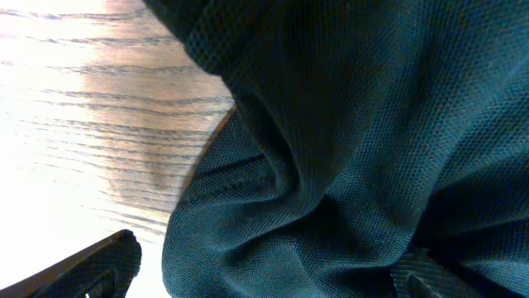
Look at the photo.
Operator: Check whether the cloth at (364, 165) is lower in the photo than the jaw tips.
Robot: No.
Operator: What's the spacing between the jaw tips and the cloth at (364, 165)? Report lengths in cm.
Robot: Estimated at 4.5 cm.
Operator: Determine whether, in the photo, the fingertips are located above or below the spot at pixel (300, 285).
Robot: In the photo, the fingertips are above the spot at pixel (300, 285).
